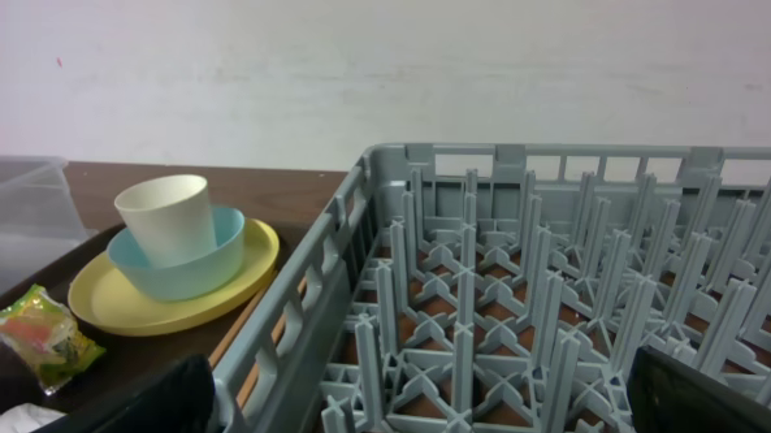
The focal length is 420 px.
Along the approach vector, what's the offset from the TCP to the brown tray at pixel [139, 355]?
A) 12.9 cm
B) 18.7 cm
B
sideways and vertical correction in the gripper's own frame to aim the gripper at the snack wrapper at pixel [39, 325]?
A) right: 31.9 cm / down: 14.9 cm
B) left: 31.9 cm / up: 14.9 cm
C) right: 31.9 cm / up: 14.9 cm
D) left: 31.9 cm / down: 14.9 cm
D
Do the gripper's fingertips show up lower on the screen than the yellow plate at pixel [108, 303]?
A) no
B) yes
B
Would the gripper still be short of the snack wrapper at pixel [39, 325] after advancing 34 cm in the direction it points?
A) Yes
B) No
B
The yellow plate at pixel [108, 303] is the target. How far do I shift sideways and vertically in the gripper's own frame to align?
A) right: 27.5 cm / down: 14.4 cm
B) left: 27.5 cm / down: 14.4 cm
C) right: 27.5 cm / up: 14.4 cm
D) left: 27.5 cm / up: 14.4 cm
B
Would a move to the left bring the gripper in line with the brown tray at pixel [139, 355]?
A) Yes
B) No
A
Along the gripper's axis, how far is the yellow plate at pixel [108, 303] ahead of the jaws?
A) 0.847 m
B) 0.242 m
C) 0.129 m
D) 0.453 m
B
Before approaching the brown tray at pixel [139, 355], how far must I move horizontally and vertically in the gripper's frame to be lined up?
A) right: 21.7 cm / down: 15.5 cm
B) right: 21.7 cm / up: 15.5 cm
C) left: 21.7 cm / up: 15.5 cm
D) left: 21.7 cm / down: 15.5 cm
D
